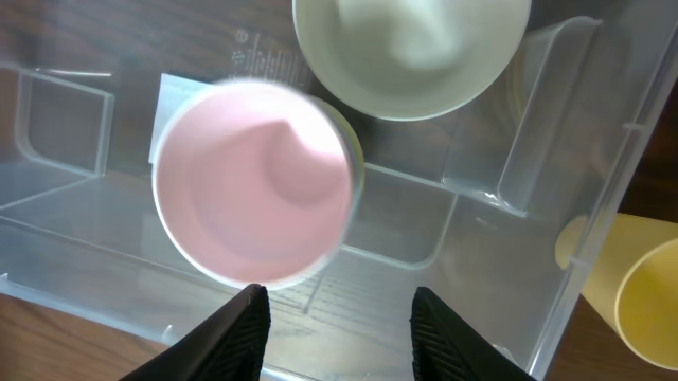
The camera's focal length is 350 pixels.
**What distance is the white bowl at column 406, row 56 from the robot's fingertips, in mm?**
About 180 mm straight-line.

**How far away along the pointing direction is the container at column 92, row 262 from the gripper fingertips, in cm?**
17.2 cm more.

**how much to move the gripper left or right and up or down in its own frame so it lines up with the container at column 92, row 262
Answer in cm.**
Aligning the claw with the container at column 92, row 262 in the gripper's frame takes 21.5 cm left and 11.2 cm down.

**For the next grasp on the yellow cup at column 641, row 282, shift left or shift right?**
The answer is right.

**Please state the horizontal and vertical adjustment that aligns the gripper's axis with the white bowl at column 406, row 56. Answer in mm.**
The alignment correction needed for the white bowl at column 406, row 56 in the tool frame is 44 mm right and 57 mm up.

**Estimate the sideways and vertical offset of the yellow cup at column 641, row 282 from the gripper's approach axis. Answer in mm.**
It's 206 mm right and 82 mm down in the gripper's frame.

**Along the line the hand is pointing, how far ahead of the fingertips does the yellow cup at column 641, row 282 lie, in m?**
The yellow cup at column 641, row 282 is 0.113 m ahead.

